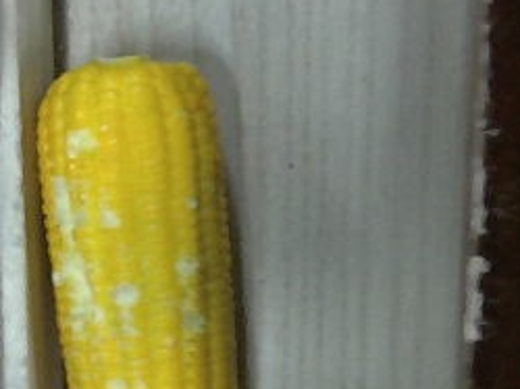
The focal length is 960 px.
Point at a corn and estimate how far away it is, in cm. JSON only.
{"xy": [130, 146], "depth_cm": 24.9}
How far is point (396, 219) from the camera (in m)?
0.287
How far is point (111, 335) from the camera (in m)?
0.257
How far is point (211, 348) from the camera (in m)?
0.267
